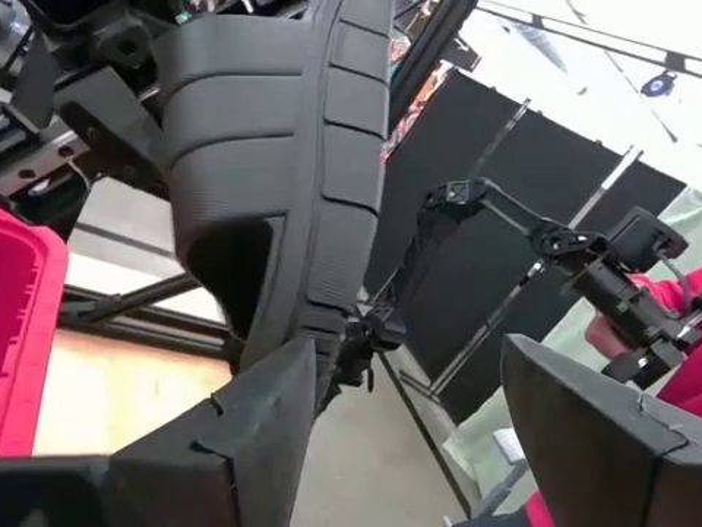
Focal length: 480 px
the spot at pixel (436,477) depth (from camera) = 246.0 centimeters
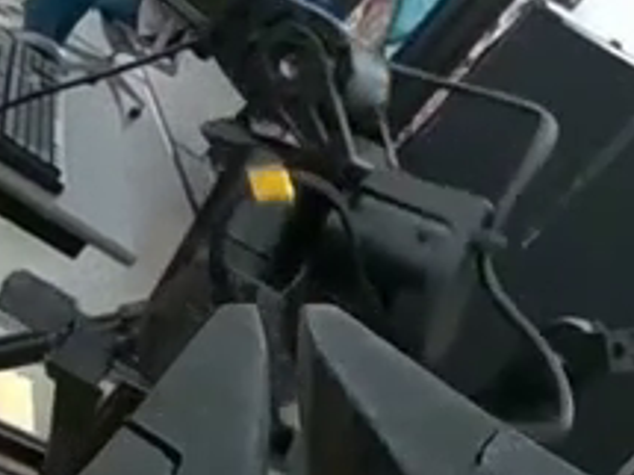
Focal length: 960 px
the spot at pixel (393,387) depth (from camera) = 8.5 centimeters
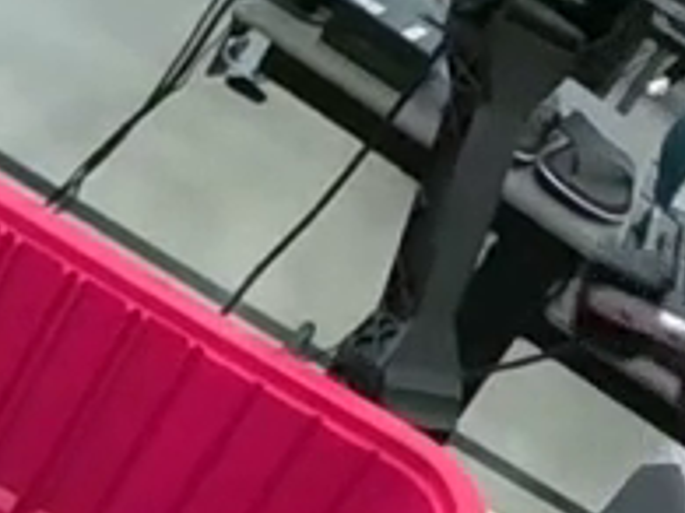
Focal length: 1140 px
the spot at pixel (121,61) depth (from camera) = 349.8 centimeters
